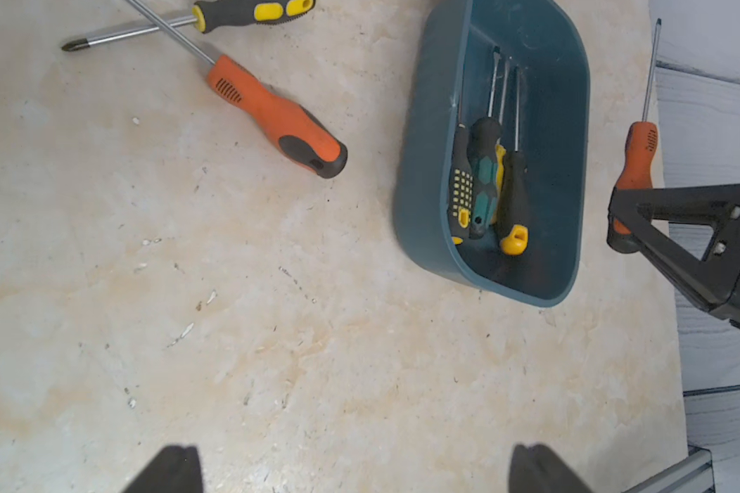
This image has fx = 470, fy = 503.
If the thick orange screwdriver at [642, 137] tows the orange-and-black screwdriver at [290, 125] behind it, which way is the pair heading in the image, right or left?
right
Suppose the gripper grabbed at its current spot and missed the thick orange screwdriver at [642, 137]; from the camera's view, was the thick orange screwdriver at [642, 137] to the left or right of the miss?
right
